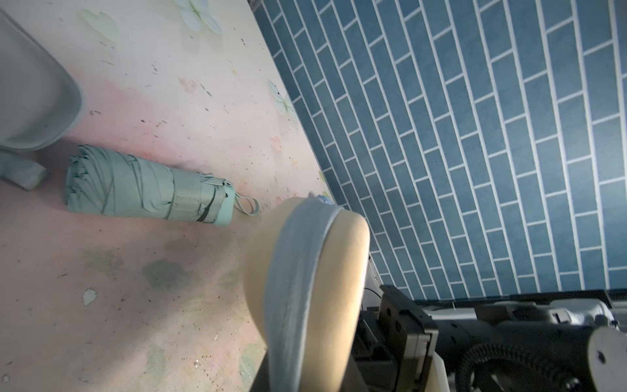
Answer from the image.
Exceeds 8.7 cm in width: the mint umbrella?
nope

